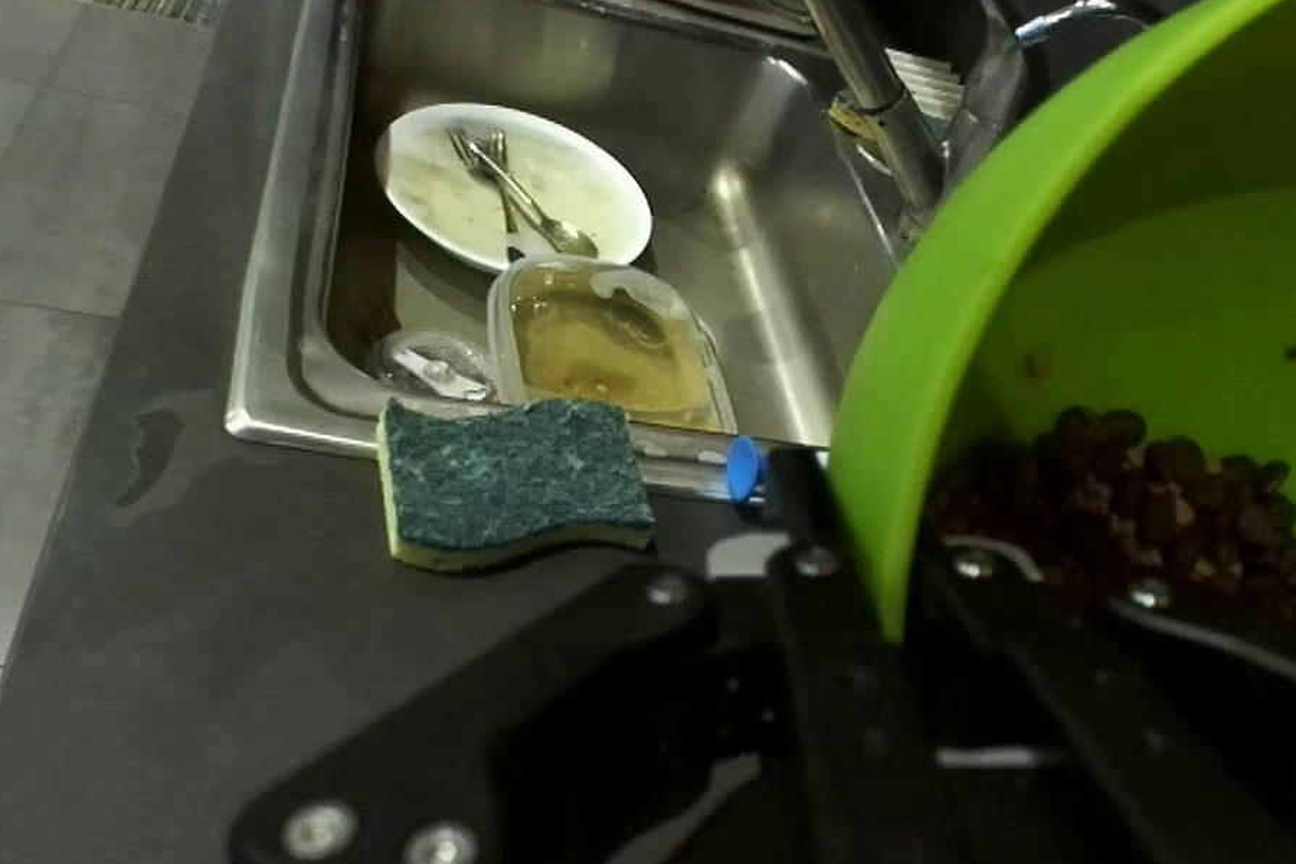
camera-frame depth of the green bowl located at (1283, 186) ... 8.2 inches
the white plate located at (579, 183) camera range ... 33.8 inches
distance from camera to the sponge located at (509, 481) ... 16.9 inches
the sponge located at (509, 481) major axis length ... 4.3 inches
